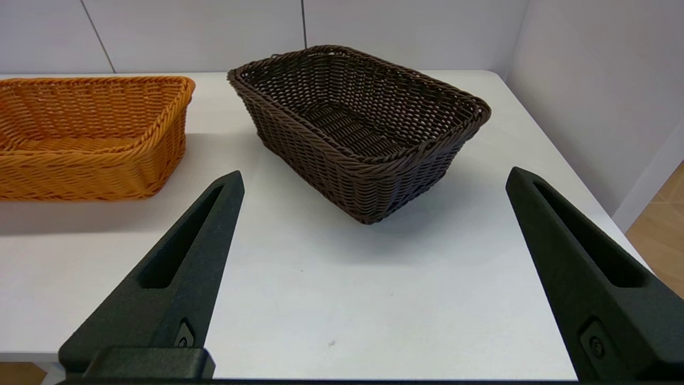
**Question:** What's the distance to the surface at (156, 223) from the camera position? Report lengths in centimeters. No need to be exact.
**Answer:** I'd estimate 39 cm.

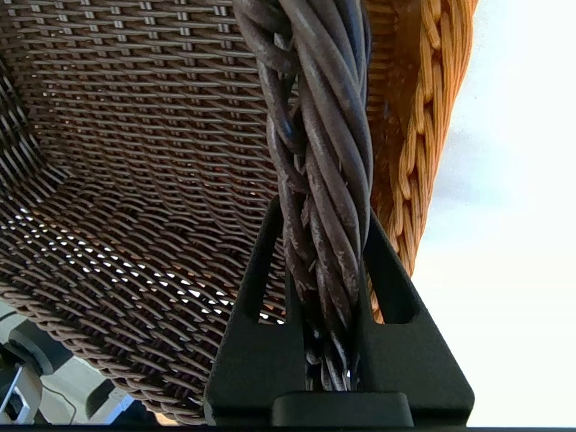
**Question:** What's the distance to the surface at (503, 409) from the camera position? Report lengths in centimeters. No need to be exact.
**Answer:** I'd estimate 35 cm.

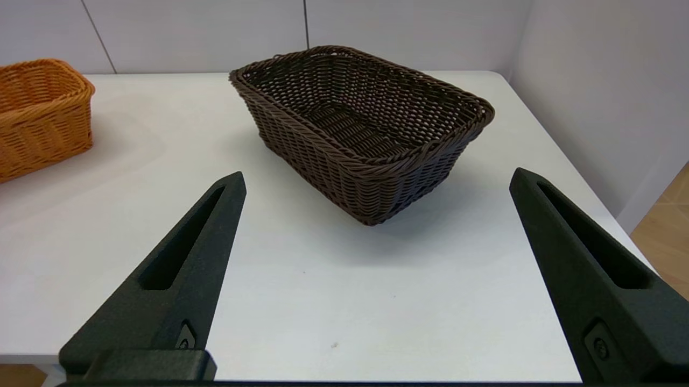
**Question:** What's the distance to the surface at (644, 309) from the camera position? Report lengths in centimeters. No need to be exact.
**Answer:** I'd estimate 7 cm.

